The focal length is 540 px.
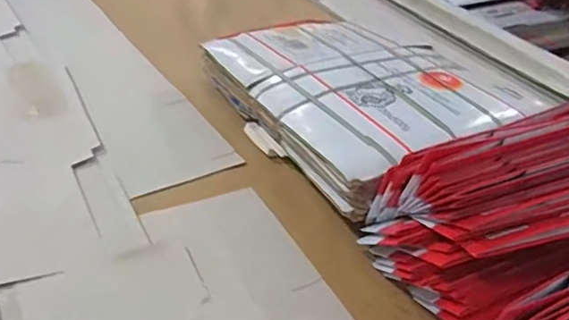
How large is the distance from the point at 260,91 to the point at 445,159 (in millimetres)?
386

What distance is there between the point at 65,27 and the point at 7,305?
74.2 cm

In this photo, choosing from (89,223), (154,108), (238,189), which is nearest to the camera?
(89,223)

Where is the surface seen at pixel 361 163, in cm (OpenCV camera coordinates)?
(10.9, 0.5, 76.0)

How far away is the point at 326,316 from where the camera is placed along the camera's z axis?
0.654 m

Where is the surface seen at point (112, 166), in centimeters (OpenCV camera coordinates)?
(-27.1, 1.1, 85.2)

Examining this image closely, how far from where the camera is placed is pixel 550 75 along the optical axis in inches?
53.47

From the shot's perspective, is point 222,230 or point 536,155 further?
point 222,230

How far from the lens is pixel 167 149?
0.902 m

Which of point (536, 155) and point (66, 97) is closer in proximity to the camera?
point (536, 155)

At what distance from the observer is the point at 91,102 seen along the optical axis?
976 millimetres

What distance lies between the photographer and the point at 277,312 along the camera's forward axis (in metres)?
0.653

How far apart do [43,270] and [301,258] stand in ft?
1.083

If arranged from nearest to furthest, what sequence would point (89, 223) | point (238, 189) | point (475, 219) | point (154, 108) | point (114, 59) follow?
point (475, 219), point (89, 223), point (238, 189), point (154, 108), point (114, 59)

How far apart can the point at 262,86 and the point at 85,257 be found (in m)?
0.417

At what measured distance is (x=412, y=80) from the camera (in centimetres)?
96.2

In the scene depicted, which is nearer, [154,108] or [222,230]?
[222,230]

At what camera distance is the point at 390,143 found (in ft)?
2.597

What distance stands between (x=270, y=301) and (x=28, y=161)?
44.4 cm

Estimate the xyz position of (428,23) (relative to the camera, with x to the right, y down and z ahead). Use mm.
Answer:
(414, -390, 1565)

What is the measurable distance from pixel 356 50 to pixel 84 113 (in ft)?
1.704

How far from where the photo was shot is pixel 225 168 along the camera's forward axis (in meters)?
0.895

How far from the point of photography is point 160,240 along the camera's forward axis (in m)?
0.739
